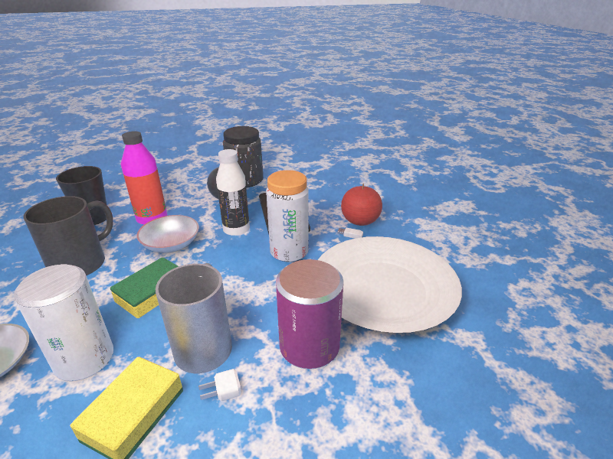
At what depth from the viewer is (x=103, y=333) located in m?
0.467

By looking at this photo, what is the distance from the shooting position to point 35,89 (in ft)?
5.040

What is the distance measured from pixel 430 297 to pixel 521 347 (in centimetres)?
12.4

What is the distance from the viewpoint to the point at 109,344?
483 millimetres

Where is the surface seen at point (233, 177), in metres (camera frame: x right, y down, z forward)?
(-0.118, -0.084, 0.655)

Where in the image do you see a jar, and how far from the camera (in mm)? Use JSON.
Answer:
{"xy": [288, 215], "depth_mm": 592}

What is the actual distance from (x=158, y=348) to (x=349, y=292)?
262 mm

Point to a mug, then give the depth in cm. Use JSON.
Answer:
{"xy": [69, 232], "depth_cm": 57.5}

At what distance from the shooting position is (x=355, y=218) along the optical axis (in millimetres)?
703

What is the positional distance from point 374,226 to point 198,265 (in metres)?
0.365

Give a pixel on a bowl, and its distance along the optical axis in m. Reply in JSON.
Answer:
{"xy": [168, 233], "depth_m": 0.706}

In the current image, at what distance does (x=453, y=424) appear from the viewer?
1.372 feet

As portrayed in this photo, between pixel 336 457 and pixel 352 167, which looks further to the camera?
pixel 352 167

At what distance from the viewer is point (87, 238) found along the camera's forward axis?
1.977ft

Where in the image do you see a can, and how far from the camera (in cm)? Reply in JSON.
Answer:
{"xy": [309, 313], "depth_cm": 42.1}

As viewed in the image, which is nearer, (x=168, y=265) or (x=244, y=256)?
(x=168, y=265)

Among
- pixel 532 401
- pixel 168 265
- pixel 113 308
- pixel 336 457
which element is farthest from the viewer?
pixel 168 265

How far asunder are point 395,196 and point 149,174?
1.535 ft

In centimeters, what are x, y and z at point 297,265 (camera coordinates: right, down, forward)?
(-1.0, 4.0, 46.2)

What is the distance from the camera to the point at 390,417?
425mm

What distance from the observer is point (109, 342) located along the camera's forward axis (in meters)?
0.481
